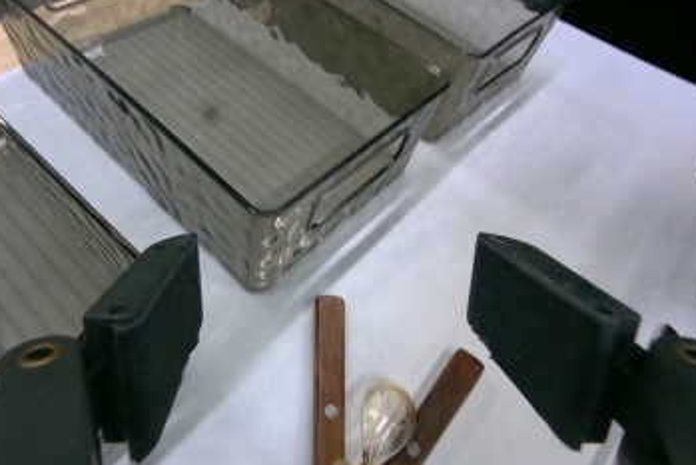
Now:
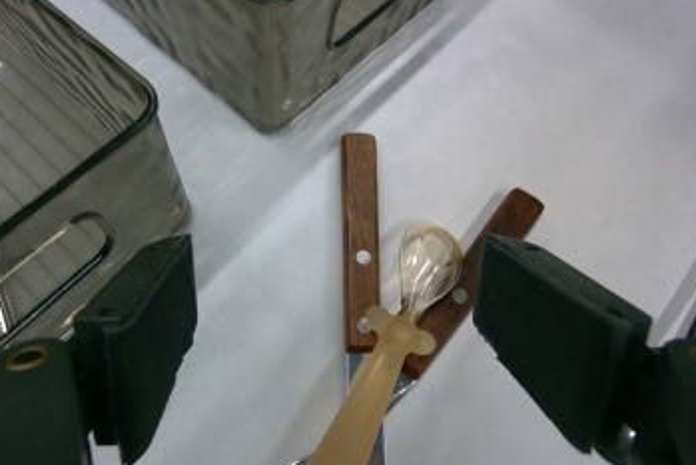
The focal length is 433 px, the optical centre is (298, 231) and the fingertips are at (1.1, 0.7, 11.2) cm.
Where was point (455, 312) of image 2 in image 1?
[409, 464]
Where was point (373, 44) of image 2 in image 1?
[344, 218]
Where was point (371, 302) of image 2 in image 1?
[337, 455]
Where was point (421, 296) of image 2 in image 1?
[379, 451]
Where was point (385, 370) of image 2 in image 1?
out of view
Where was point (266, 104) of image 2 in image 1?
[254, 273]
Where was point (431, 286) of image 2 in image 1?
[388, 441]
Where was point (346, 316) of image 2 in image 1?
out of view
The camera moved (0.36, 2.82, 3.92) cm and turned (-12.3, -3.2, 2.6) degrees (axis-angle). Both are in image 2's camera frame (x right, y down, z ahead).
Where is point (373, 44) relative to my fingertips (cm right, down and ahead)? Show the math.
Match in image 1: (344, 218)
Lens distortion: small
Without the rotation = (344, 218) rotated by (12.3, 3.2, -2.6) degrees = (368, 120)
Disparity in y = 120 - 44 = 76 px
Pixels from centre = 120 - 231 = -111 px
Depth = (focal length × move down - pixels from centre × move ahead) / disparity = (433 × 2.82 - (-111) × 3.92) / 76 = (1221.06 - (-435.12)) / 76 = 1656.18 / 76 = 21.8 cm
Right of the camera = (x - centre x) × depth / focal length = (373 - 298) × 21.8 / 433 = 3.8 cm
Down from the camera = (y - centre y) × depth / focal length = (44 - 231) × 21.8 / 433 = -9.4 cm
From the fingertips = (right, down, depth) - fingertips = (3.8, -9.4, 21.8) - (1.1, 0.7, 11.2) = (2.7, -10.1, 10.6) cm
Between the fingers? no
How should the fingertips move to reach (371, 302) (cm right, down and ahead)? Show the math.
Match in image 1: (337, 455)
Lens distortion: small
Without the rotation = (337, 455) rotated by (12.3, 3.2, -2.6) degrees = (365, 346)
Disparity in y = 346 - 302 = 44 px
Pixels from centre = 346 - 231 = 115 px
Depth = (focal length × move down - pixels from centre × move ahead) / disparity = (433 × 2.82 - 115 × 3.92) / 44 = (1221.06 - 450.8) / 44 = 770.26 / 44 = 17.5 cm
Right of the camera = (x - centre x) × depth / focal length = (371 - 298) × 17.5 / 433 = 3.0 cm
Down from the camera = (y - centre y) × depth / focal length = (302 - 231) × 17.5 / 433 = 2.9 cm
From the fingertips = (right, down, depth) - fingertips = (3.0, 2.9, 17.5) - (1.1, 0.7, 11.2) = (1.9, 2.2, 6.3) cm
Between the fingers? no
